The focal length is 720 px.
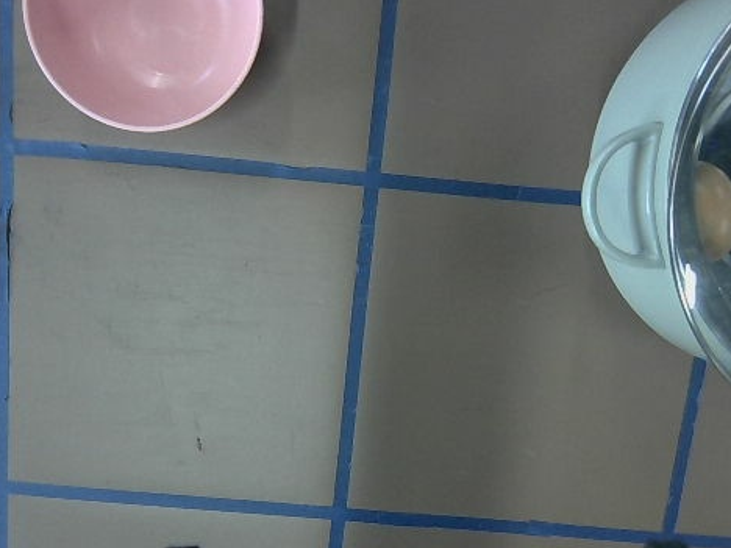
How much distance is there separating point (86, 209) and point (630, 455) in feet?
1.349

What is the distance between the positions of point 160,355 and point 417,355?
17.7 centimetres

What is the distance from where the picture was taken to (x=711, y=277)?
371 millimetres

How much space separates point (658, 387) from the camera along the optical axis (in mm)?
504

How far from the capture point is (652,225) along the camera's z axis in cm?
38.1

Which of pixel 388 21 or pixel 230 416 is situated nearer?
pixel 388 21

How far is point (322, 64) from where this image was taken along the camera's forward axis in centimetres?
46.8

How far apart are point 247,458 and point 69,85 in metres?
0.269

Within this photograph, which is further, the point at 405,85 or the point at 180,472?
the point at 180,472

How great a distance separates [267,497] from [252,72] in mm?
292

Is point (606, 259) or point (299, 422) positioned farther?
point (299, 422)

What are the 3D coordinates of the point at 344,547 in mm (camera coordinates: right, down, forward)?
(-15, 198, 517)

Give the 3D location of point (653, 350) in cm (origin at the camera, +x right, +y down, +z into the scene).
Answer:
(20.0, 5.3, 50.0)

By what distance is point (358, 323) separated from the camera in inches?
19.42

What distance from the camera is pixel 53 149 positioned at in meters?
0.472

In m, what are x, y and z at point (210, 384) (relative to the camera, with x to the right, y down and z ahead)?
(-0.107, 0.077, 0.497)

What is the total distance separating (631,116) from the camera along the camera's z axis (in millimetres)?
406

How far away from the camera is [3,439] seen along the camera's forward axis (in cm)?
50.0

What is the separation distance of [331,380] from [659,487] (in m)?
0.248

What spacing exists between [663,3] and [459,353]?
262 mm

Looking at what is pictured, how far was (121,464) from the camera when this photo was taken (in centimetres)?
50.4
